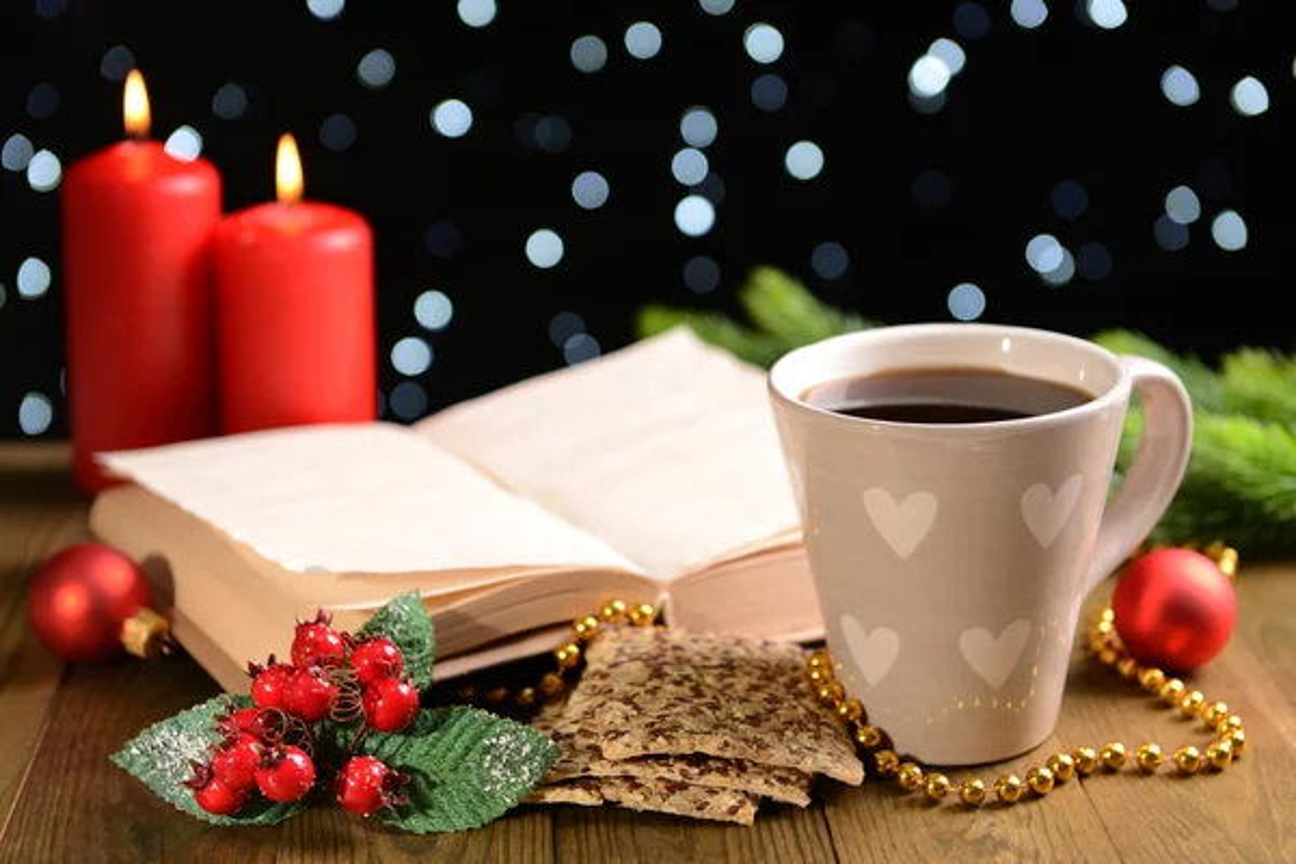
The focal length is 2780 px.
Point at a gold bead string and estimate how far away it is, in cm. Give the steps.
Pixel: (942, 783)
Edge pixels: (469, 685), (1240, 731)
Size in pixels = √((1240 − 469)² + (731 − 685)²) = 772 px
Physical size ≈ 21.6 cm
Depth = focal length × physical size / size in pixels = 2780 × 21.6 / 772 = 77.8 cm
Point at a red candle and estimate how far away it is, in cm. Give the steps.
Pixel: (139, 297)
Edge pixels: (113, 482), (139, 76)
Size in pixels = √((139 − 113)² + (482 − 76)²) = 407 px
Physical size ≈ 14.3 cm
Depth = focal length × physical size / size in pixels = 2780 × 14.3 / 407 = 97.7 cm
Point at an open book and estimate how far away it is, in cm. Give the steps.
Pixel: (487, 517)
Edge pixels: (111, 543), (785, 491)
Size in pixels = √((785 − 111)² + (543 − 491)²) = 676 px
Physical size ≈ 20.8 cm
Depth = focal length × physical size / size in pixels = 2780 × 20.8 / 676 = 85.5 cm
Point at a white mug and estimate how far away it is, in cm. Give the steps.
Pixel: (968, 528)
Edge pixels: (903, 752), (1024, 329)
Size in pixels = √((1024 − 903)² + (752 − 329)²) = 440 px
Physical size ≈ 11.9 cm
Depth = focal length × physical size / size in pixels = 2780 × 11.9 / 440 = 75.2 cm
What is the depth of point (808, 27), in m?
1.157
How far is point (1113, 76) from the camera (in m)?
1.152
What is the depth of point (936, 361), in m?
0.797
